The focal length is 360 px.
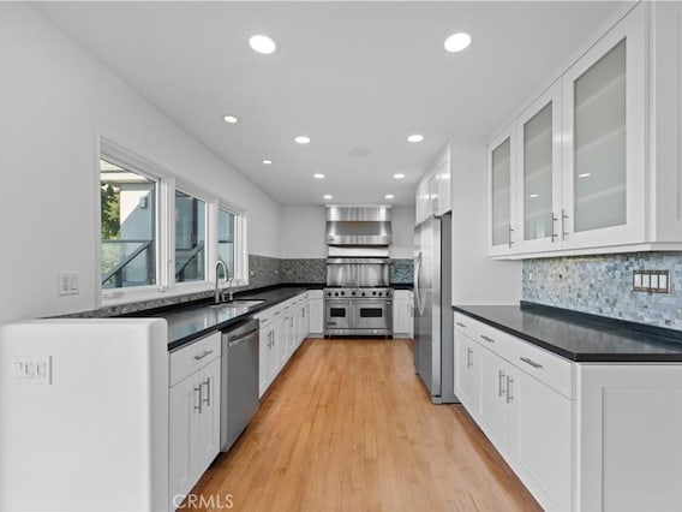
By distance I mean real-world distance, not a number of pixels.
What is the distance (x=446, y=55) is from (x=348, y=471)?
8.19 ft

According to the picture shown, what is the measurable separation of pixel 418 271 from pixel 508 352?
198cm

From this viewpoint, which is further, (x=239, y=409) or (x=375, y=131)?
(x=375, y=131)

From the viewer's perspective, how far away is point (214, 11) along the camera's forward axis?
5.47 feet

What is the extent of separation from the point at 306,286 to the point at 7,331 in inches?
203

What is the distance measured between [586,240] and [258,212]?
14.6 ft

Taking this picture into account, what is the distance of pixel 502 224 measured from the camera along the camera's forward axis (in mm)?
2995

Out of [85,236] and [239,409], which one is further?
[239,409]

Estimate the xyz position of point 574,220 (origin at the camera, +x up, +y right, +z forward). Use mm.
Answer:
(199, 1320, 1963)

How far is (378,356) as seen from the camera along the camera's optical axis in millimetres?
5018

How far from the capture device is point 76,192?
1.98 metres

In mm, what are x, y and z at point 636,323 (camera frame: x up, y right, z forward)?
(-367, 1602, 1864)

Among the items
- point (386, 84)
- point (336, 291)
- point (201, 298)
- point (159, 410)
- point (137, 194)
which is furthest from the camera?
point (336, 291)

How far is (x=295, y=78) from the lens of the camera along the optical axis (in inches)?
88.2

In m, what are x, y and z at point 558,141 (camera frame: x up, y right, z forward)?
(0.69, 1.32, 2.11)

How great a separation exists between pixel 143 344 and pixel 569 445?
5.86ft

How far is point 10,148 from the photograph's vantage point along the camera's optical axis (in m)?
1.60

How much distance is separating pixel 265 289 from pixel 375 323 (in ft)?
6.36

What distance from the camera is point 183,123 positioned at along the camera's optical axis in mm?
2984

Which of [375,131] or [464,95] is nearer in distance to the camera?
[464,95]

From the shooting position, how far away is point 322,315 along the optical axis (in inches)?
248

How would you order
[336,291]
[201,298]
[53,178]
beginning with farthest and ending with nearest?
[336,291]
[201,298]
[53,178]

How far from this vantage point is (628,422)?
1399 mm
